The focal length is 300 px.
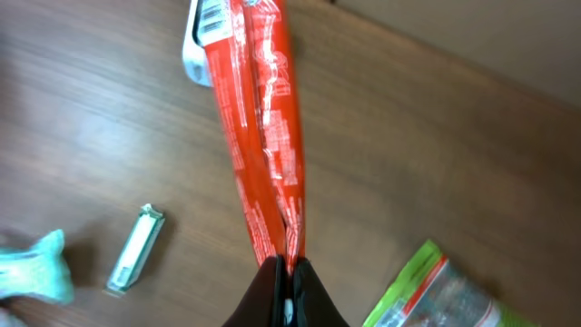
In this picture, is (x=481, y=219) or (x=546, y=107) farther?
(x=546, y=107)

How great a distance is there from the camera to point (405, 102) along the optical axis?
0.42 metres

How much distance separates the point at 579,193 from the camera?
0.43 meters

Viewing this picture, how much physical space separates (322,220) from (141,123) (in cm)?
27.3

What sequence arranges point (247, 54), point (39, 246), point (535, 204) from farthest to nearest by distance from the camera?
point (535, 204) → point (39, 246) → point (247, 54)

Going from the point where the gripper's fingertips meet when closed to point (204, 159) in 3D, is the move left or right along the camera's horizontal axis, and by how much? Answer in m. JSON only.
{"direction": "left", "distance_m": 0.109}

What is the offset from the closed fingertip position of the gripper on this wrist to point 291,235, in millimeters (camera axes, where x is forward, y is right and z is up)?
(-6, 1, 13)

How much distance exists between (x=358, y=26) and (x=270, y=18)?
395mm

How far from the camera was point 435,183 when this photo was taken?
0.41 metres

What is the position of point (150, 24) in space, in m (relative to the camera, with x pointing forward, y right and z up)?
(0.407, -0.192, 0.193)

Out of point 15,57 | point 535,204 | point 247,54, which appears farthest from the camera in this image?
point 535,204

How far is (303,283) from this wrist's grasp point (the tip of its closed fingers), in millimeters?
23

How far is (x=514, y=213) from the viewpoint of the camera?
41.5 cm

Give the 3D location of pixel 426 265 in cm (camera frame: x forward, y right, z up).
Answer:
(38.1, 18.0, -13.4)

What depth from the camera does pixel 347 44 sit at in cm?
42.8

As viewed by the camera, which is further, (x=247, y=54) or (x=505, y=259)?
(x=505, y=259)

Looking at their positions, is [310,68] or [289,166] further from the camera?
[310,68]

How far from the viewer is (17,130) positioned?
0.37 metres

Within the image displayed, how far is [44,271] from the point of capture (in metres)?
0.32

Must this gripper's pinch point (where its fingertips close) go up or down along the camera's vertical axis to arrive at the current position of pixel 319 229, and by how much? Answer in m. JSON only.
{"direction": "down", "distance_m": 0.053}

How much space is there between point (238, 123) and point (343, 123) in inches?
13.34

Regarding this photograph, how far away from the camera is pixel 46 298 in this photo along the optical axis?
0.35 metres

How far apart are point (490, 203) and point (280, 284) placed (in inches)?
17.58

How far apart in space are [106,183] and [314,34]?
0.35 meters

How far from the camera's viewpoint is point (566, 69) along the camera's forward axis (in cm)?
38.8

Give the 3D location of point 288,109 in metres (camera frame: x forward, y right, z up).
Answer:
(0.089, 0.000, 0.016)

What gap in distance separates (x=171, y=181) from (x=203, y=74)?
0.472 feet
